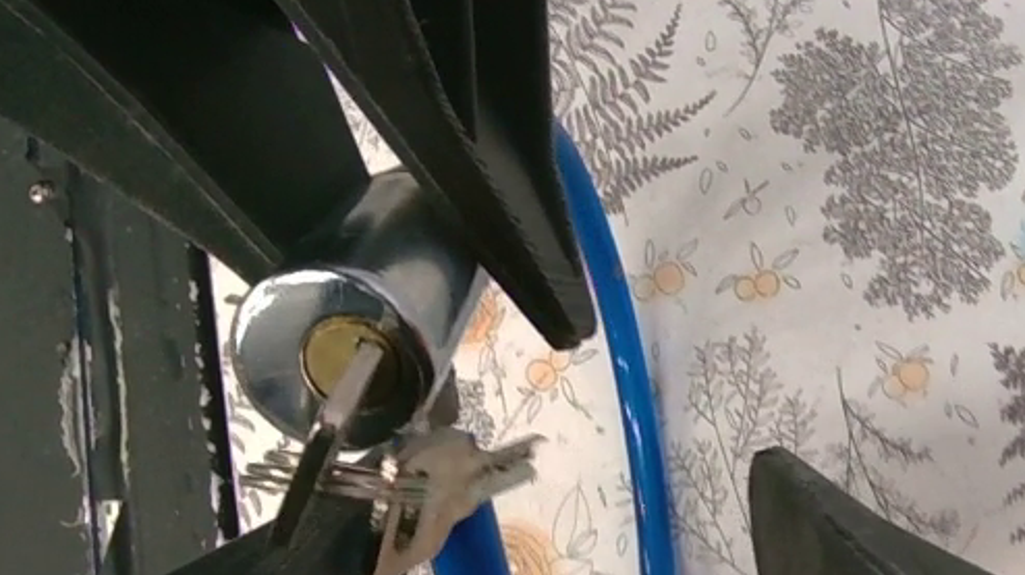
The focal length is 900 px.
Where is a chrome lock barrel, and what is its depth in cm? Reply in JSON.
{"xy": [382, 293], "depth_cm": 10.0}
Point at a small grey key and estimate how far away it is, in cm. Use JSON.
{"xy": [442, 470], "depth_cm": 12.1}
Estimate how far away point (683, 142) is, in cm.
35.3
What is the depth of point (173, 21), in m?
0.13
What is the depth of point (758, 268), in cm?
33.3
